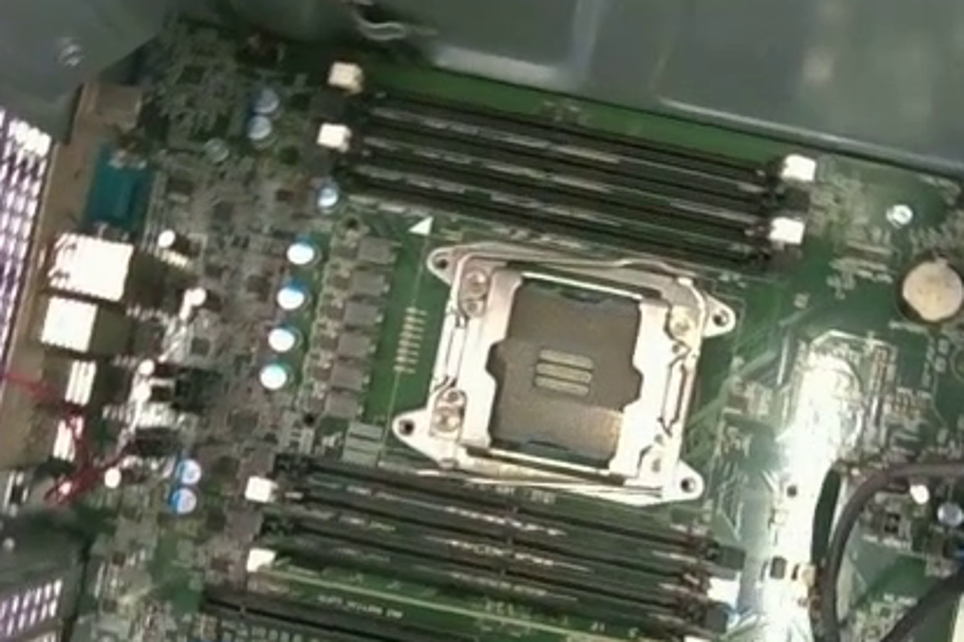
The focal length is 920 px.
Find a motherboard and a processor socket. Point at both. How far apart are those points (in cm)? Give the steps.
Motherboard: pixel (486, 414), depth ≈ 29.9 cm
Processor socket: pixel (563, 372), depth ≈ 30.6 cm
Offset across the image ≈ 2.9 cm
Depth offset = 30.6 − 29.9 = 0.7 cm
Straight-line distance = √(offset across the image² + depth offset²) = √(2.9² + 0.7²) = 3.0 cm
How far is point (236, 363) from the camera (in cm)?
30.9
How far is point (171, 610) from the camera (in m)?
0.306
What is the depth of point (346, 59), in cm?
31.1
